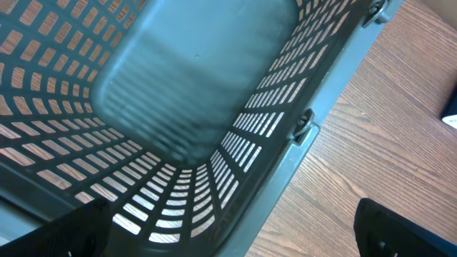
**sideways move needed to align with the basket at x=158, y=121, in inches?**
To line the gripper up with the basket at x=158, y=121, it needs to move 4.9 inches left.

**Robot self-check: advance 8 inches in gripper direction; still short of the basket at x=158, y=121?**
Yes.

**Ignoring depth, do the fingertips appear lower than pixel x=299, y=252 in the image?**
No.

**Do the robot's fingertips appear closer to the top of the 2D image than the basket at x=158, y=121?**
No.

